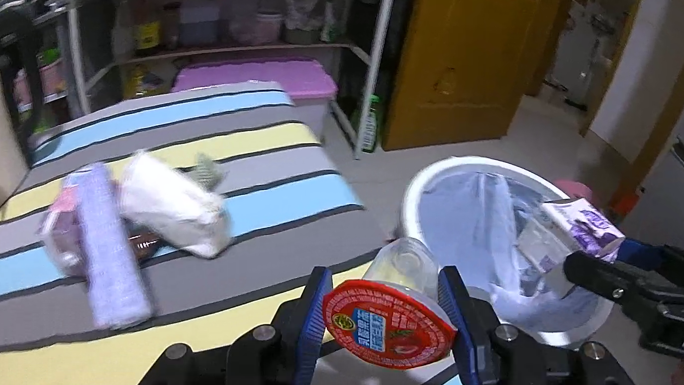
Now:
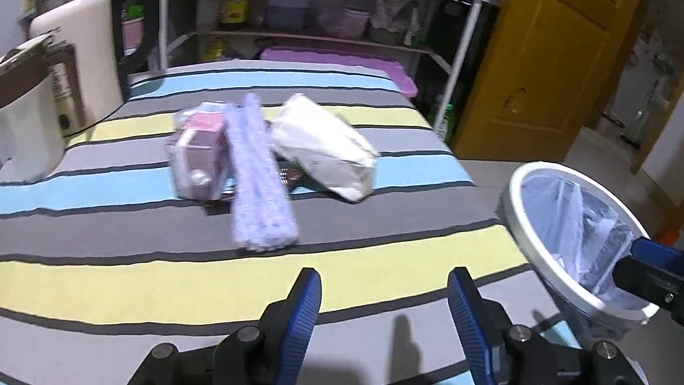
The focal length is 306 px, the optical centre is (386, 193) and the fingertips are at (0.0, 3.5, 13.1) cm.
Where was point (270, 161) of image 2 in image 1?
[118, 235]
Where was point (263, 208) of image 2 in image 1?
[113, 289]
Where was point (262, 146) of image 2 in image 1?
[109, 221]
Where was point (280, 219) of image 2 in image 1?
[129, 299]
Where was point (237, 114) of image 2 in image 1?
[89, 187]
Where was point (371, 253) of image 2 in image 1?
[228, 316]
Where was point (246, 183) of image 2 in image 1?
[99, 263]
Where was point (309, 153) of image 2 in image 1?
[155, 216]
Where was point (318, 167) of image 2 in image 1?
[167, 228]
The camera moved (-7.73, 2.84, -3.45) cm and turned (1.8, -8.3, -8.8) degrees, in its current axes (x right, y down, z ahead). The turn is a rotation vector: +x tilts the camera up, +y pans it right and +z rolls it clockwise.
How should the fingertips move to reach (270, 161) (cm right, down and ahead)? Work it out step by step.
Same point in image 1: (118, 235)
Lens distortion: too large to triangulate
Depth by eye ≈ 19.2 cm
Right of the camera ≈ -7.7 cm
Down from the camera ≈ -2.2 cm
Offset = (right, down, depth) - fingertips = (-7.7, -2.2, 19.2) - (0.0, 3.5, 13.1) = (-7.7, -5.7, 6.1) cm
Would the fingertips close on that exact spot? no
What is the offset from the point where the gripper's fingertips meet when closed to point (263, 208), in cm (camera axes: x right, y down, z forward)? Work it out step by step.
Same point in image 1: (113, 289)
Lens distortion: too large to triangulate
Depth by eye ≈ 17.8 cm
Right of the camera ≈ -7.6 cm
Down from the camera ≈ 0.9 cm
Offset = (right, down, depth) - fingertips = (-7.6, 0.9, 17.8) - (0.0, 3.5, 13.1) = (-7.6, -2.6, 4.7) cm
Would the fingertips close on that exact spot? no
